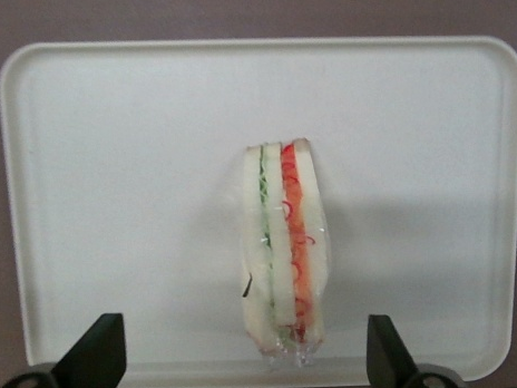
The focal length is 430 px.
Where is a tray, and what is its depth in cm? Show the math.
Pixel: (123, 134)
Endpoints: (261, 41), (267, 387)
Apparent size = √((267 - 261)² + (387 - 41)²) = 346 px
Actual size ≈ 26.7 cm
Depth = focal length × actual size / apparent size = 430 × 26.7 / 346 = 33.2 cm
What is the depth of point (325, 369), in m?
0.344
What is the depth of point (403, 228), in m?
0.329
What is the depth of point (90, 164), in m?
0.318
